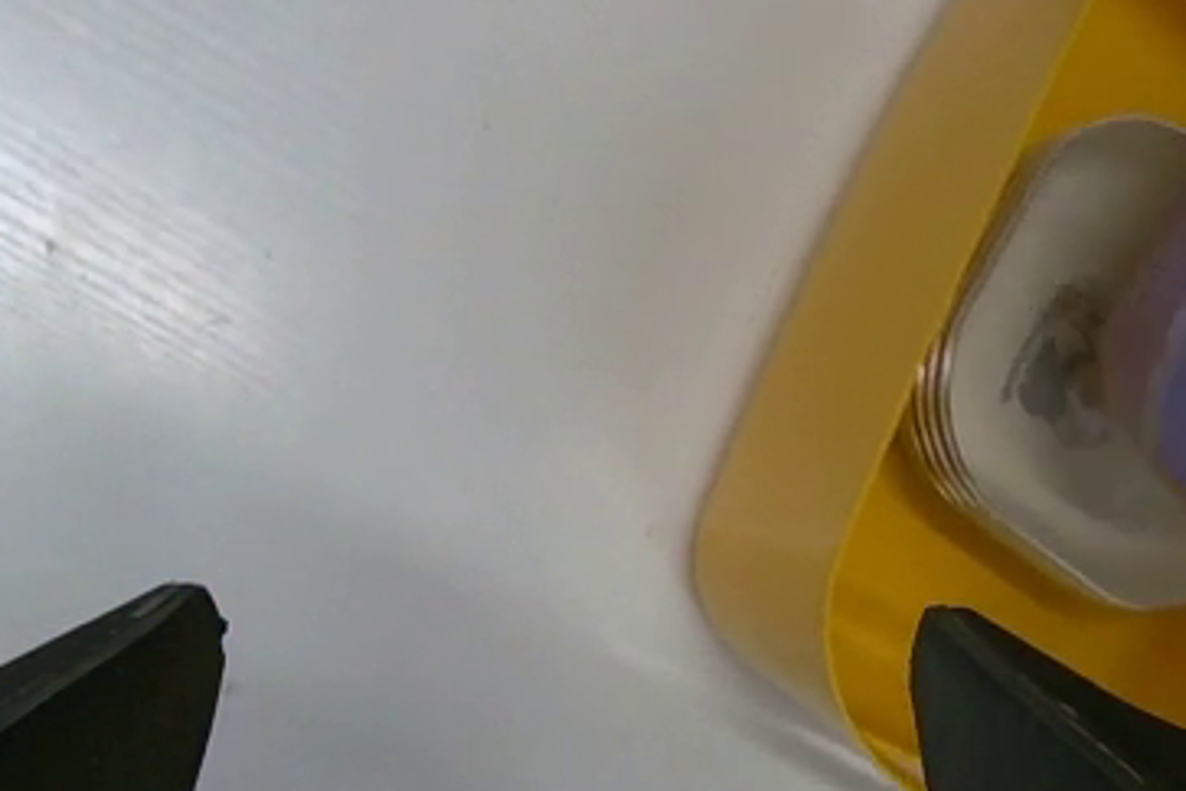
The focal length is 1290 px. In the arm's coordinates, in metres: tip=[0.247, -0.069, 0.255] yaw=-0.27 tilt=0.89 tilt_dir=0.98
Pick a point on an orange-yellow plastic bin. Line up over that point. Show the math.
Orange-yellow plastic bin: at (1128, 1)
Spot straight below the gripper: (291, 494)
Error right in the image ~ 0.294 m
Error up in the image ~ 0.175 m
Image right, in the arm's axes = (cos(yaw), sin(yaw)) = (cos(-0.27), sin(-0.27)) = (0.964, -0.267)
Image up, in the arm's axes = (-sin(yaw), cos(yaw)) = (0.267, 0.964)
Move = error right * image right + error up * image up = 0.294 * (0.964, -0.267) + 0.175 * (0.267, 0.964) = (0.330, 0.090) m
New position = tip + move = (0.247, -0.069) + (0.330, 0.090) = (0.577, 0.021) m
Distance to move = sqrt(0.330**2 + 0.090**2) = 0.342 m
Lined up to begin with (within 0.02 m)? 0.342 >= 0.02, so no
